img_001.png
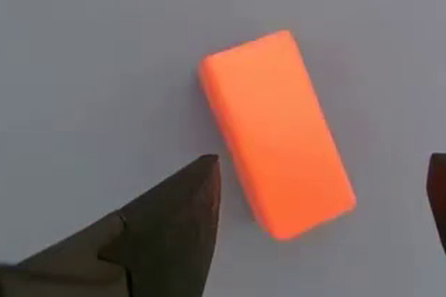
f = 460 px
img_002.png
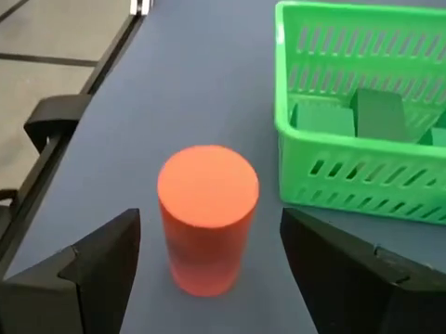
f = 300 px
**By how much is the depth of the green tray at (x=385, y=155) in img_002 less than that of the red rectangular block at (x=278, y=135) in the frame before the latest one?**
0.041m

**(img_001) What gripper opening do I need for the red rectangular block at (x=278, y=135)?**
~0.032m

